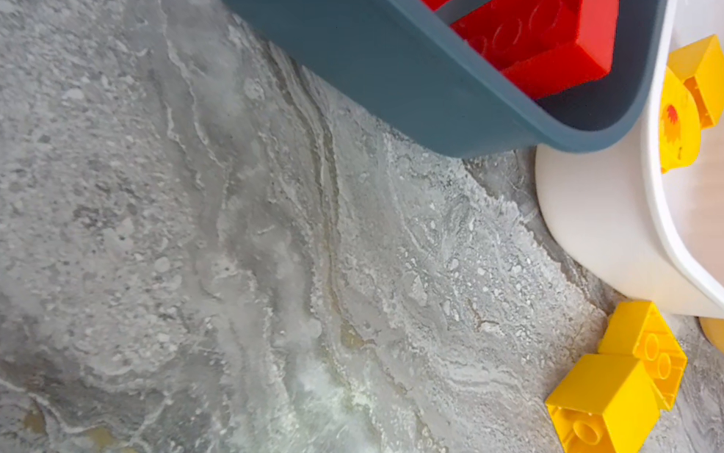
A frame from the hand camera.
Say the depth of the spot at 211,256.
Answer: 0.154 metres
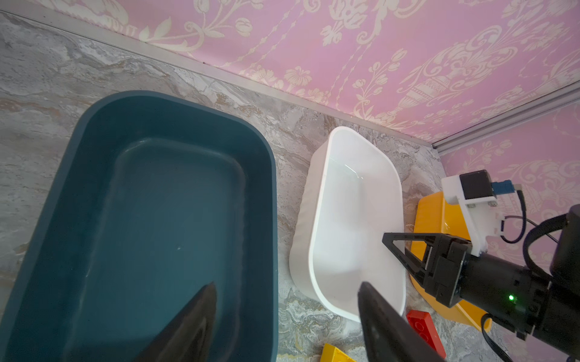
Say the depth of the spot at 261,131.
Answer: 0.316 metres
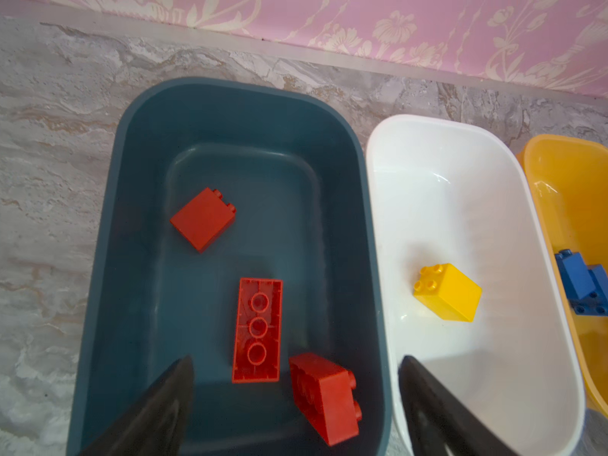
Say the depth of the spot at 30,23.
Answer: 0.212 metres
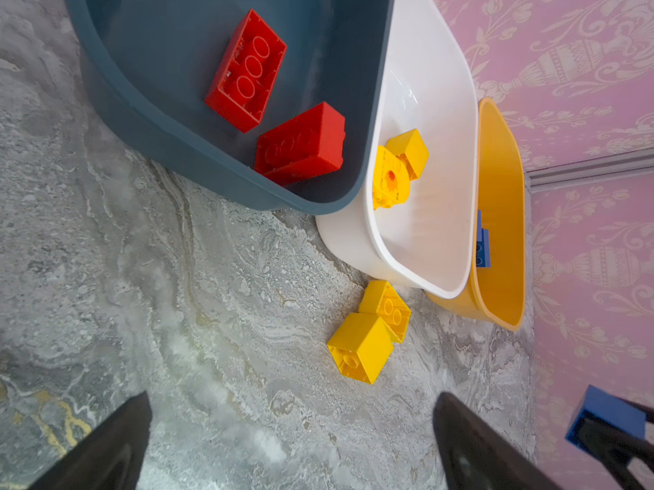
Say the depth of the spot at 518,2.
Answer: 0.428 metres
